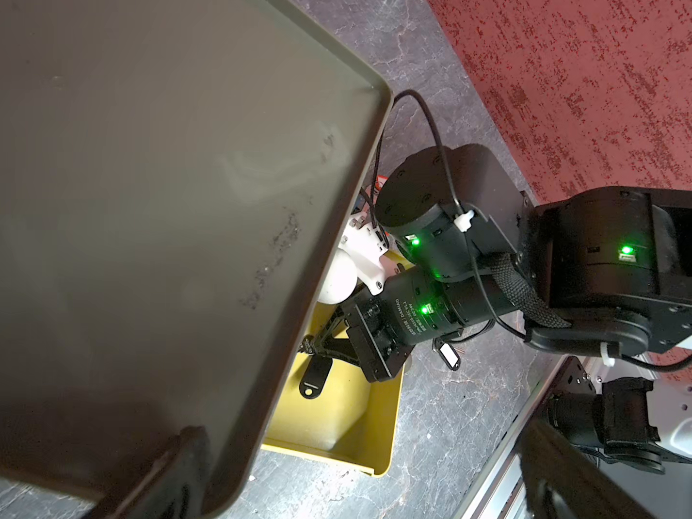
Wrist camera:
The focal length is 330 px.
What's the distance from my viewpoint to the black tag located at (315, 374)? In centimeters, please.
32.7 centimeters
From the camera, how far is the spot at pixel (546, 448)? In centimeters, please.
8.2 centimeters
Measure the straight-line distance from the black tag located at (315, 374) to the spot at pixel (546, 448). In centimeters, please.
26.5 centimeters
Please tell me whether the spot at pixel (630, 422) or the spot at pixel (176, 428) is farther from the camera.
the spot at pixel (630, 422)
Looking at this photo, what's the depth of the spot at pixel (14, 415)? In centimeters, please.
9.2 centimeters
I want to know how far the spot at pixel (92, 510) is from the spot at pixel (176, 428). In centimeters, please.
3.9 centimeters
